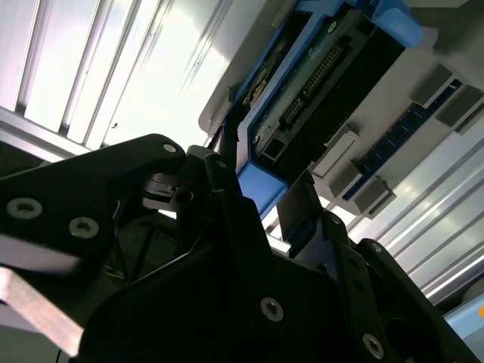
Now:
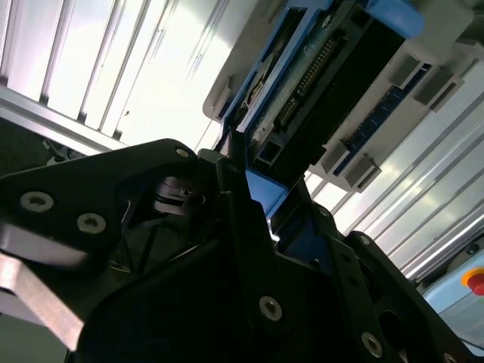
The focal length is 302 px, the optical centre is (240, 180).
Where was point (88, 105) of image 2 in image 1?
[70, 116]
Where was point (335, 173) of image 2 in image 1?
[345, 197]
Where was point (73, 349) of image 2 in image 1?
on the gripper
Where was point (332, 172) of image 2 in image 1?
[341, 196]
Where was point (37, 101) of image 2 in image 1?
[12, 111]
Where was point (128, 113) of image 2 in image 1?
[116, 125]
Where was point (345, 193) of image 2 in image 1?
[355, 216]
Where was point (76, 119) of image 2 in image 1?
[57, 132]
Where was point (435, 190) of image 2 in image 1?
[454, 215]
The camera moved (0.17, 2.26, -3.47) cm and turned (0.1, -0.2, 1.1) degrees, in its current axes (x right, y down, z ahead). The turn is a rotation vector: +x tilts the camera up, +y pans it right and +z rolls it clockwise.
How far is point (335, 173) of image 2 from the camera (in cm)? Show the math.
Match in image 1: (345, 197)
Lens distortion: small
Without the rotation = (345, 197) rotated by (-0.1, 0.2, -1.1) degrees = (347, 196)
Shift in y = 196 - 173 = 23 px
Pixels from centre = 196 - 180 = 16 px
Depth = (focal length * move down - pixels from centre * move ahead) / shift = (302 * 2.26 - 16 * (-3.47)) / 23 = (682.52 - (-55.52)) / 23 = 738.04 / 23 = 32.1 cm
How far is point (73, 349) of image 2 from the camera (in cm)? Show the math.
Match in image 1: it moves with the camera, so can't triangulate
Depth by eye ≈ 5.8 cm
